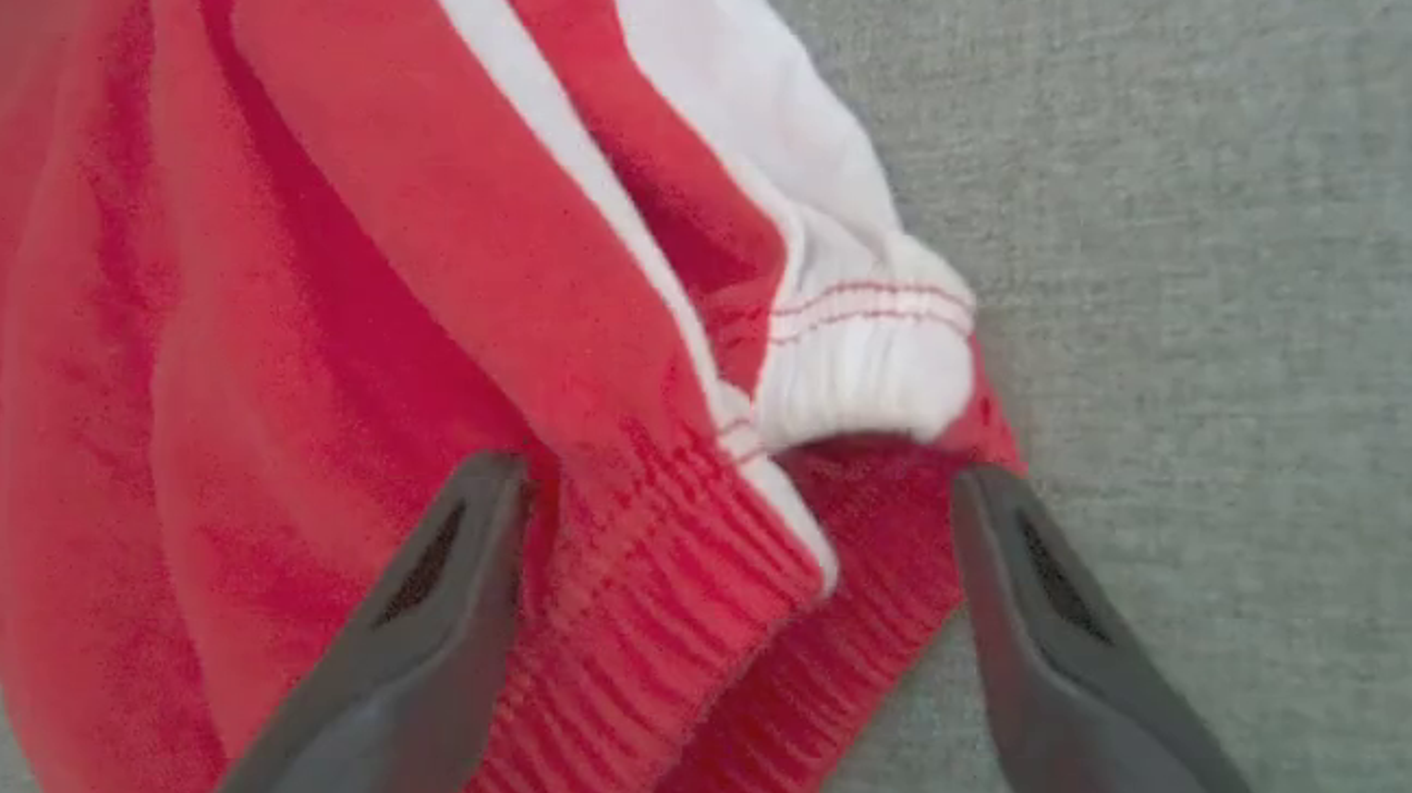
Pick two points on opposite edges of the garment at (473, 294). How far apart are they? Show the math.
Actual size ~ 15.3 cm
Opposite edges: (19, 734), (768, 10)
Size in the image = sqrt((768 - 19)**2 + (734 - 10)**2) = 1042 px
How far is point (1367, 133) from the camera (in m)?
0.105
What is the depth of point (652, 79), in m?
0.136
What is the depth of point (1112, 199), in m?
0.116
